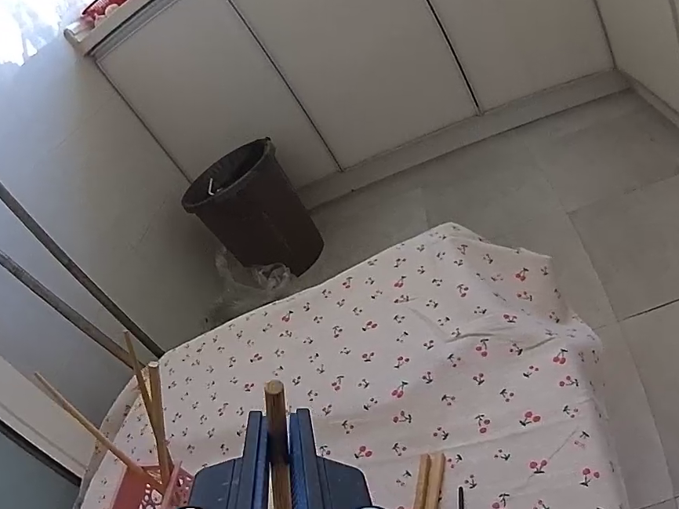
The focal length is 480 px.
- distant one of the dark bin at pixel (246, 199), the cherry-print cloth at pixel (451, 344): the dark bin
- object width the dark bin at pixel (246, 199): 8.5 in
- spatial distance the dark bin at pixel (246, 199) to the cherry-print cloth at pixel (451, 344): 27.9 in
